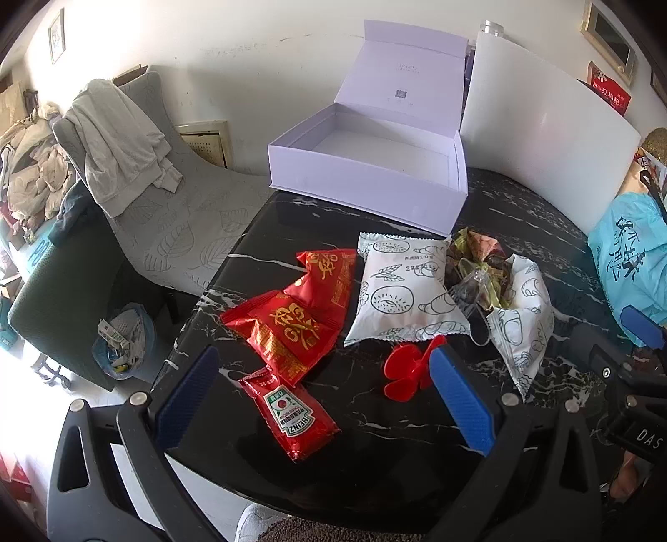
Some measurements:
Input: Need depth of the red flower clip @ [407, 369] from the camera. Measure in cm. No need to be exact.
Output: ~15 centimeters
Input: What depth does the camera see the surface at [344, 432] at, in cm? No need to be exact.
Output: ~15 centimeters
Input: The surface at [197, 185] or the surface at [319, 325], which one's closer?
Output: the surface at [319, 325]
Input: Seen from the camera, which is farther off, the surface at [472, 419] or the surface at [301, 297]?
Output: the surface at [301, 297]
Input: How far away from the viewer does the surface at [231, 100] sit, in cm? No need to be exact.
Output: ~68 centimeters
